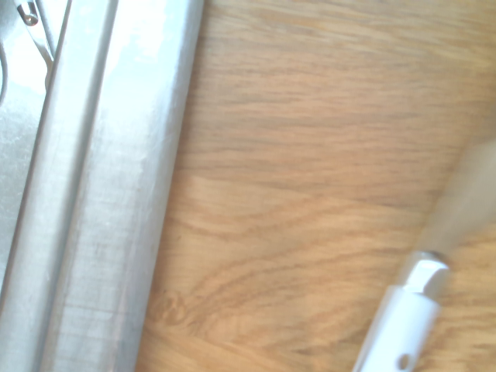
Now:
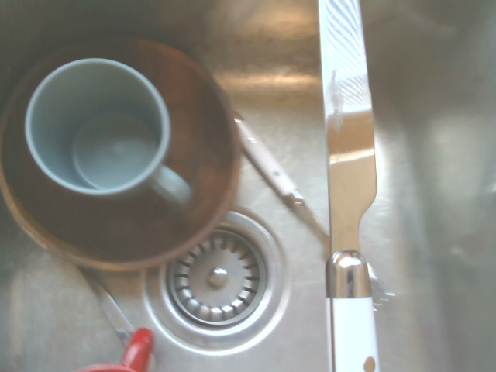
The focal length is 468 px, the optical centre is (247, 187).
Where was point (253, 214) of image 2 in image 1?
out of view
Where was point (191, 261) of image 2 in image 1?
out of view
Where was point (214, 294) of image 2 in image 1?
out of view
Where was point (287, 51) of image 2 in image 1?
out of view
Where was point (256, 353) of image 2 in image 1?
out of view
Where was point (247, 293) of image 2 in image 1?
out of view
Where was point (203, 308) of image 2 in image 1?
out of view
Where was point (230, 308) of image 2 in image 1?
out of view
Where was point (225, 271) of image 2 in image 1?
out of view
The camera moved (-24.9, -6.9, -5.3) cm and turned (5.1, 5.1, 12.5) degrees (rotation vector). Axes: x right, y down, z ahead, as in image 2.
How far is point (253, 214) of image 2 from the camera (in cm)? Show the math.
Match in image 1: out of view, so can't triangulate
Estimated depth ≈ 39.0 cm
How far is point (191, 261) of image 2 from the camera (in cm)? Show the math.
Match in image 1: out of view, so can't triangulate
Estimated depth ≈ 37.7 cm
